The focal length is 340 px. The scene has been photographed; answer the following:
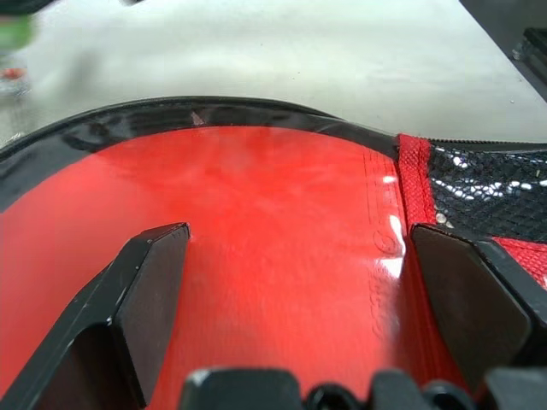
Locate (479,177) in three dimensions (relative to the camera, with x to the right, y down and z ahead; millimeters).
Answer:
(73, -11, 119)

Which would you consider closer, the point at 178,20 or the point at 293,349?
the point at 293,349

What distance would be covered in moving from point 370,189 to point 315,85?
112 millimetres

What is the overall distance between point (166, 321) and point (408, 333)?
6.3 cm

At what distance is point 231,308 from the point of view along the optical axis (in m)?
0.097

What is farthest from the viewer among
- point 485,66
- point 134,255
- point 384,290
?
point 485,66

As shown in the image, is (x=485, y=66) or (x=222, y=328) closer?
(x=222, y=328)

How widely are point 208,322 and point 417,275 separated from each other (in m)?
0.062

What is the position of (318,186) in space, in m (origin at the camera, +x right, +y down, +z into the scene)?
(0.016, -0.008, 0.124)

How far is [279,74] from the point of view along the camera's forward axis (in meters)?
0.215

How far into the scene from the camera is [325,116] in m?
0.139

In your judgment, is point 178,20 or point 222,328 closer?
point 222,328

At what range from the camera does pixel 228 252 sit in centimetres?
10.8

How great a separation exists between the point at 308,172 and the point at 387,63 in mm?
142

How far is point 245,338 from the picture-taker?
0.301ft

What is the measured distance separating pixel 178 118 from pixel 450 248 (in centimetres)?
11.7

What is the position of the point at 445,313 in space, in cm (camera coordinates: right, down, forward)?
(4.3, 2.7, 8.4)

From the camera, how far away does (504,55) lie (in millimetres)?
231

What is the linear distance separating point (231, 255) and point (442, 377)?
2.57 inches

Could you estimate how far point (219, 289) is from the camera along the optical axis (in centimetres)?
10.0

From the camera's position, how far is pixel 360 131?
0.438ft

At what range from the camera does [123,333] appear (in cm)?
6.0

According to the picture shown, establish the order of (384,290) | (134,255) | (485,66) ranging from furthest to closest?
(485,66) → (384,290) → (134,255)
